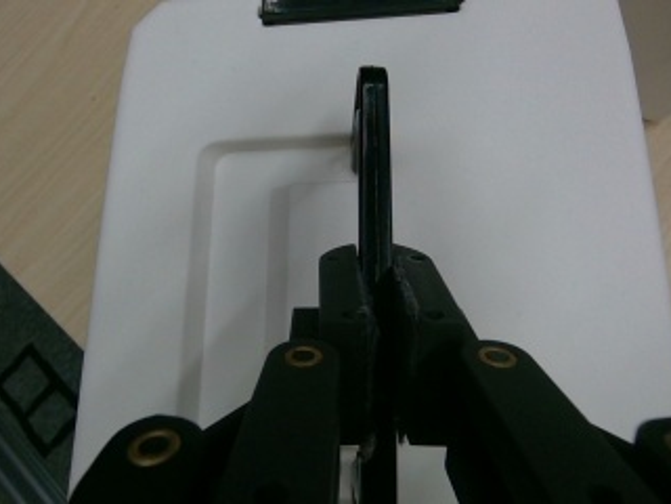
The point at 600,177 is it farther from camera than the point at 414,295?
Yes

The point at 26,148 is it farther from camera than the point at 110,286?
Yes

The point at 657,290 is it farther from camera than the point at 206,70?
No

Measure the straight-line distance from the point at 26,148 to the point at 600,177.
Around 35.6cm

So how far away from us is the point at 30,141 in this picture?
Around 32.1cm

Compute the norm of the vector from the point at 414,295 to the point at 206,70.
Around 12.0cm

